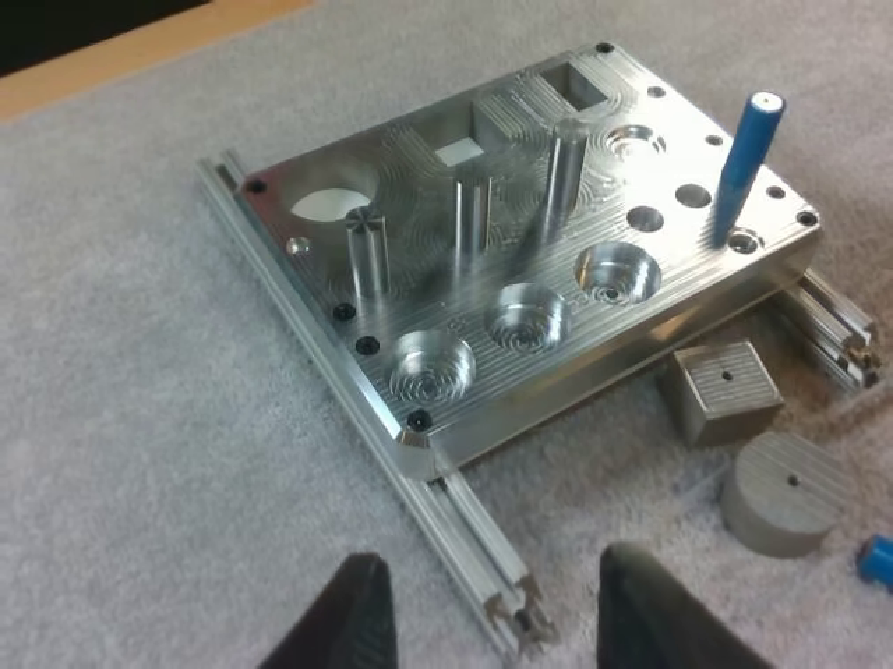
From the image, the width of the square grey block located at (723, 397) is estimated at 0.047 meters.
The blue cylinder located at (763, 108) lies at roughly 0.389 meters from the camera.
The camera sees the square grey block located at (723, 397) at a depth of 0.379 meters.
